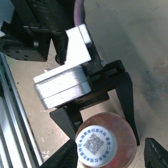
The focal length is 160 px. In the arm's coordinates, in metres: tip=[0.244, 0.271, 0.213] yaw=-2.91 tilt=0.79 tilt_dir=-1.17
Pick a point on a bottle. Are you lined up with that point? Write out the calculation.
Bottle: pixel (120, 133)
Spot straight below the gripper: (116, 145)
Error right in the picture ≈ -0.002 m
Error up in the picture ≈ 0.010 m
Picture right, in the arm's axes = (cos(yaw), sin(yaw)) = (cos(-2.91), sin(-2.91)) = (-0.973, -0.230)
Picture up, in the arm's axes = (-sin(yaw), cos(yaw)) = (0.230, -0.973)
Move = error right · picture right + error up · picture up = -0.002 · (-0.973, -0.230) + 0.010 · (0.230, -0.973) = (0.004, -0.009) m
New position = tip + move = (0.244, 0.271) + (0.004, -0.009) = (0.248, 0.262) m
Distance to move = √(0.004² + (-0.009)²) = 0.010 m
Lined up (within 0.02 m)? 0.010 < 0.02, so yes
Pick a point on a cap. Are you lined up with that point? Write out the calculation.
Cap: pixel (96, 146)
Spot straight below the gripper: (116, 145)
Error right in the picture ≈ -0.015 m
Error up in the picture ≈ -0.001 m
Picture right, in the arm's axes = (cos(yaw), sin(yaw)) = (cos(-2.91), sin(-2.91)) = (-0.973, -0.230)
Picture up, in the arm's axes = (-sin(yaw), cos(yaw)) = (0.230, -0.973)
Move = error right · picture right + error up · picture up = -0.015 · (-0.973, -0.230) + (-0.001) · (0.230, -0.973) = (0.014, 0.004) m
New position = tip + move = (0.244, 0.271) + (0.014, 0.004) = (0.258, 0.275) m
Distance to move = √(0.014² + 0.004²) = 0.015 m
Lined up (within 0.02 m)? 0.015 < 0.02, so yes
